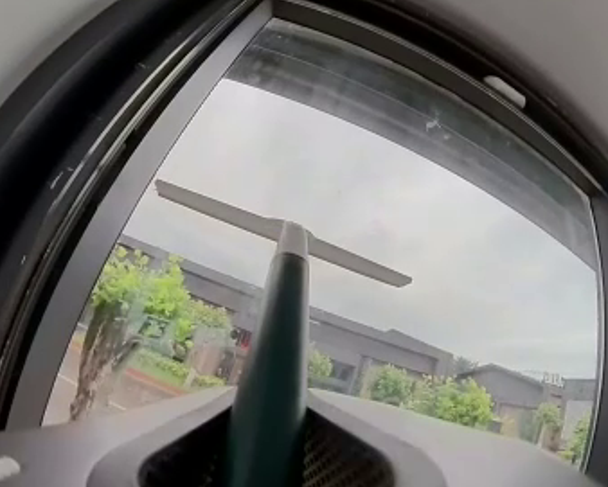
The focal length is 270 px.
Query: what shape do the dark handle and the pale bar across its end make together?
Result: They form a T shape.
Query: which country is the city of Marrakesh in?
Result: Morocco
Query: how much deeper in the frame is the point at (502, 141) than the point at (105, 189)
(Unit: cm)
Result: 25.4
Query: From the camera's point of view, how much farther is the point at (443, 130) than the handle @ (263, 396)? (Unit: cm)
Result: 32.1
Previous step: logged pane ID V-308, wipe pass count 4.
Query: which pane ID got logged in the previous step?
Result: V-308
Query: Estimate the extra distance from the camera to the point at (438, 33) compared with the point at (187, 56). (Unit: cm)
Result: 8.6
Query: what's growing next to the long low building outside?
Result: Trees and bushes
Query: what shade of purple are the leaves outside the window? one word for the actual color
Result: Green
